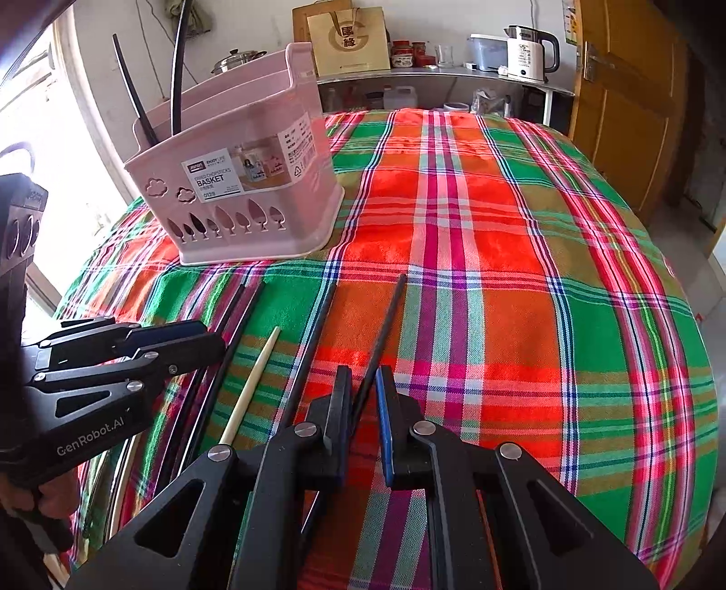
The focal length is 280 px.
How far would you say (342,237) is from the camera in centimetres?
19.3

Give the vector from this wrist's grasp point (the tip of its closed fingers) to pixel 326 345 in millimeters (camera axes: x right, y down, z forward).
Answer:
(-19, -16, 12)

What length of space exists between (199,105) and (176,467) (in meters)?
0.23

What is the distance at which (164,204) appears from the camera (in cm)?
16.2

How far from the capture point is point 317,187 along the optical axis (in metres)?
0.18

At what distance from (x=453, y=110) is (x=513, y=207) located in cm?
120.3

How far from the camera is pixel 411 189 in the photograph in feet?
0.72

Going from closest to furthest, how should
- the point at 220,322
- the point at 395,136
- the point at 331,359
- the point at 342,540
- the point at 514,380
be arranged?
1. the point at 342,540
2. the point at 514,380
3. the point at 331,359
4. the point at 220,322
5. the point at 395,136

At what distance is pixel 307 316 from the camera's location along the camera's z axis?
155mm

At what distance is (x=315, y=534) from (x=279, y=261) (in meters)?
0.17

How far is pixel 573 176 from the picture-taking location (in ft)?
0.70

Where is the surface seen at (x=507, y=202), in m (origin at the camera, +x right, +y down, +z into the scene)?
(0.118, -0.083, 0.192)

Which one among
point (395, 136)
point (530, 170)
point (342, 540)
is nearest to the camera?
point (342, 540)

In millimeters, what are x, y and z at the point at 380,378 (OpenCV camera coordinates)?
(8, 29, 108)

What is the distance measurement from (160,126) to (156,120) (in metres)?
0.02

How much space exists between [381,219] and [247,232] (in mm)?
97

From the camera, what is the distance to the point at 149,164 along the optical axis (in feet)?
0.43

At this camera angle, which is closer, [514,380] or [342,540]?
[342,540]

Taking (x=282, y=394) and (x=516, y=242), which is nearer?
(x=282, y=394)

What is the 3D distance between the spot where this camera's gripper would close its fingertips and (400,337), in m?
0.03

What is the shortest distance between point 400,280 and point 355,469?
10.3 cm

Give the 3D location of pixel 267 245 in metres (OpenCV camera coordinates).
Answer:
(-0.066, -0.042, 0.188)

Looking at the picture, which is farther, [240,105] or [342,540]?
[240,105]

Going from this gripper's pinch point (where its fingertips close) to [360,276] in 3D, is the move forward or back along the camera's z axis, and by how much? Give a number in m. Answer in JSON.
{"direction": "forward", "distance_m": 0.036}

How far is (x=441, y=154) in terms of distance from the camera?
0.26 m

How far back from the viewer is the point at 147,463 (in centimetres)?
10.8

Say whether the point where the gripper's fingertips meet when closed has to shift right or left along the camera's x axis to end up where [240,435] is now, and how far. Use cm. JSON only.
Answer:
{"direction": "left", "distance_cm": 6.1}
